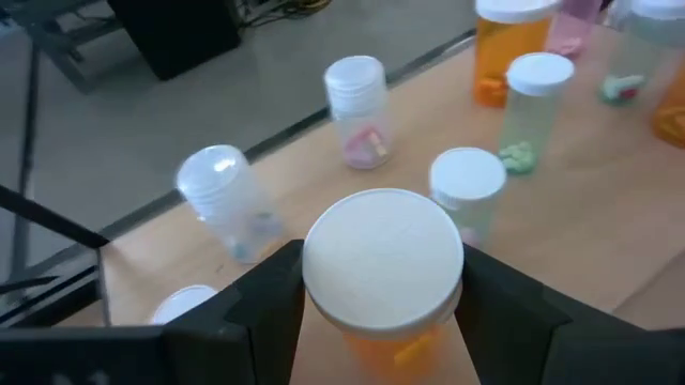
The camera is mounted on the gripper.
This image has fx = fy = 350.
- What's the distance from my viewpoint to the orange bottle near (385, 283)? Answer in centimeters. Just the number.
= 8.5
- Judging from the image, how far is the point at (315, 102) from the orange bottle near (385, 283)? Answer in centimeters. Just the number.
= 165.1
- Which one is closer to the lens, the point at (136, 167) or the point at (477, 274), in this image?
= point at (477, 274)
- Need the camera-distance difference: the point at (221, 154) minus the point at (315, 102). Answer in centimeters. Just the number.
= -150.0
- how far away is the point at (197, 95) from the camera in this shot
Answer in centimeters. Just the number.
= 188.4
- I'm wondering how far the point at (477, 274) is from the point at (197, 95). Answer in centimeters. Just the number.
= 206.5
